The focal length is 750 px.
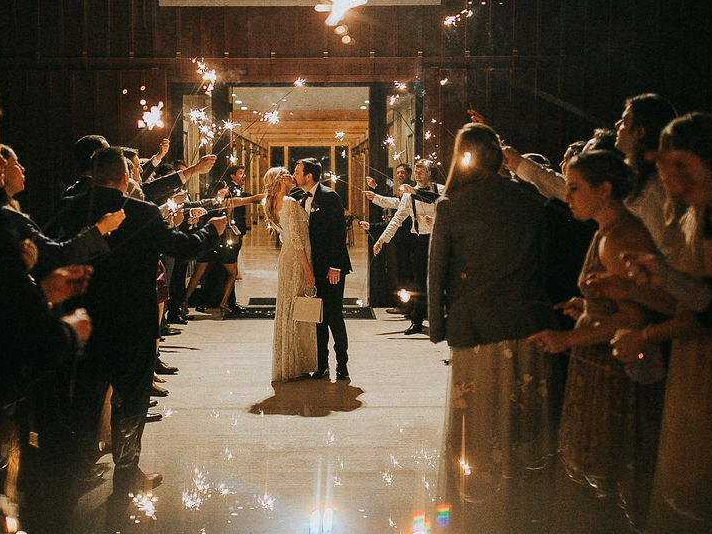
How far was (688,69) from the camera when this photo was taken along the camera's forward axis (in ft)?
35.1

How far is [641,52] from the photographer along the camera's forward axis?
10.7 m

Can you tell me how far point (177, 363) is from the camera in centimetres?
733

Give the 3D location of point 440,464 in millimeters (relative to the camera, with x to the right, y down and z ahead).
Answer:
(495, 1168, 4497)

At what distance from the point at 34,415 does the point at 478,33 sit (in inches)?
334

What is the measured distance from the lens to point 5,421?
263cm

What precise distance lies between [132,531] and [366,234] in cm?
740

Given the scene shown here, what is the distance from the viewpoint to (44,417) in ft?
13.2

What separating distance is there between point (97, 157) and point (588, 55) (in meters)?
8.45

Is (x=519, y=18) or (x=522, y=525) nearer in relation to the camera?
(x=522, y=525)

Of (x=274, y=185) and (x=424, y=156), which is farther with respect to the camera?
(x=424, y=156)

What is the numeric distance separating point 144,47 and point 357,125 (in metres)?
8.95

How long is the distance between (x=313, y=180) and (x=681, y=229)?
3879 mm

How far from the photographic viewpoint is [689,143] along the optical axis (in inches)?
112

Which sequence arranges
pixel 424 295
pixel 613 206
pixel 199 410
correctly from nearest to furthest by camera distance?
pixel 613 206
pixel 199 410
pixel 424 295

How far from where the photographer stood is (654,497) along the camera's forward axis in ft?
10.5

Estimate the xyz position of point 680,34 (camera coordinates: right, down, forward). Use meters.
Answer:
(4.45, -3.21, 10.67)

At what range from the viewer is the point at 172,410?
561 centimetres

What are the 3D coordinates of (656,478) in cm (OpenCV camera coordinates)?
(122, 86, 317)

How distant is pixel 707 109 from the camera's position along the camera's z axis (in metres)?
10.9

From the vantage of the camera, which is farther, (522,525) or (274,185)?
(274,185)

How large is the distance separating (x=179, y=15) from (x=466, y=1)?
13.2ft

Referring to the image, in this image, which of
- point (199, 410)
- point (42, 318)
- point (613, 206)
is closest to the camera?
point (42, 318)
